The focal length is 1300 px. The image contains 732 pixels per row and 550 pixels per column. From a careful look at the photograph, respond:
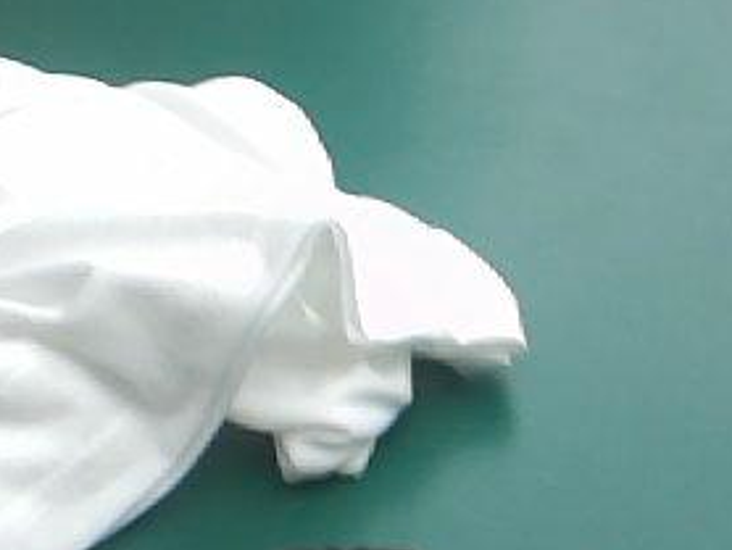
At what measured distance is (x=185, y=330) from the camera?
1.098ft

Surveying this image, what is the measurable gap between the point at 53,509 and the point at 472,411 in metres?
0.127

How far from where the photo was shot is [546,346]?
42.0cm

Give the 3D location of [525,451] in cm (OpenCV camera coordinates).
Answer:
(4.7, 5.2, 38.1)

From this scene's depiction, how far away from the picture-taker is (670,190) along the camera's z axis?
492 mm

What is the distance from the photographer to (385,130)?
52.4cm

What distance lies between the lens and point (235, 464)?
37.5 cm

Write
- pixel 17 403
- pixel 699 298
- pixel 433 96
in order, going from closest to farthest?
1. pixel 17 403
2. pixel 699 298
3. pixel 433 96

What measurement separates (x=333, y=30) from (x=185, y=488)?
0.288 meters

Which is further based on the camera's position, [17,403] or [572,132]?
[572,132]

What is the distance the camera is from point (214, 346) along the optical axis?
336 millimetres

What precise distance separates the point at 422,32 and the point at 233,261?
285 mm

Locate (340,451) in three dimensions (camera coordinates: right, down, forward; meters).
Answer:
(-0.007, 0.049, 0.361)

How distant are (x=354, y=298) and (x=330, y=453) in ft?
0.155

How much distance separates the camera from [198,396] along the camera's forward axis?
346 millimetres

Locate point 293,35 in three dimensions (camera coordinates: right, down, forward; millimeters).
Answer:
(-33, -108, 590)

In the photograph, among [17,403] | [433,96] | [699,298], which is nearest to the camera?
[17,403]

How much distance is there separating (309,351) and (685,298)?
152 mm

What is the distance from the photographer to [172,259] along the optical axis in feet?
1.113

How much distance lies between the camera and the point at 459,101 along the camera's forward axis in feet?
1.785

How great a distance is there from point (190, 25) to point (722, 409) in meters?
0.314

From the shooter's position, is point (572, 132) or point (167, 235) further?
point (572, 132)

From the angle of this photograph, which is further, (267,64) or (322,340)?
(267,64)
